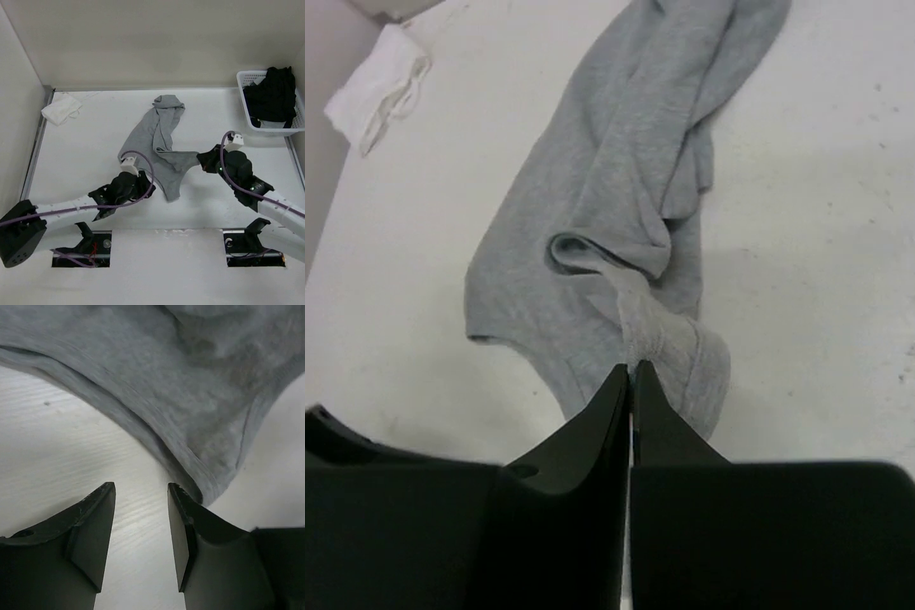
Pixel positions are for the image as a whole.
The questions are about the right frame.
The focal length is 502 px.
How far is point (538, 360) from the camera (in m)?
0.380
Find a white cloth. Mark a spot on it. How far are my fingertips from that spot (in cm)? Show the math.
Where the fingertips would meet: at (635, 374), depth ~ 14.9 cm
White cloth: at (376, 89), depth ~ 64.0 cm
Ahead = object depth - fingertip depth = 64.0 - 14.9 = 49.1 cm
Right of the fingertips ~ -35.1 cm
Down from the fingertips ~ -30.4 cm
Straight-line distance = sqrt(ahead**2 + right**2 + down**2) = sqrt(49.1**2 + (-35.1)**2 + (-30.4)**2) = 67.6 cm
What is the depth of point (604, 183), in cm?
35.9
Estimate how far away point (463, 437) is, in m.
0.407
